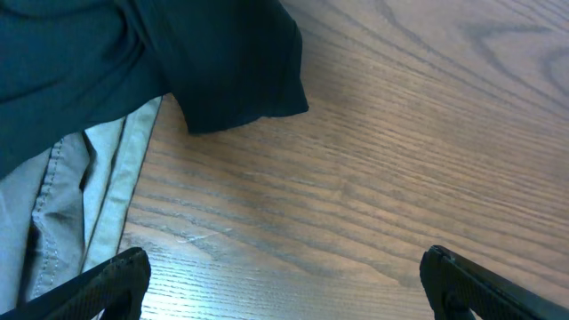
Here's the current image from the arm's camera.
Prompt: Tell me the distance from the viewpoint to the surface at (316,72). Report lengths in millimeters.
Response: About 244 mm

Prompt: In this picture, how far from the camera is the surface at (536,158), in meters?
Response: About 0.295 m

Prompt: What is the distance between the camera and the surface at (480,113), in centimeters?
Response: About 28.2 cm

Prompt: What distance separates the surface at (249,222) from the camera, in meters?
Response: About 0.223 m

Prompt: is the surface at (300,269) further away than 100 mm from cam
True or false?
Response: True

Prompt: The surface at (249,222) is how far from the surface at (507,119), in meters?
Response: About 0.275 m

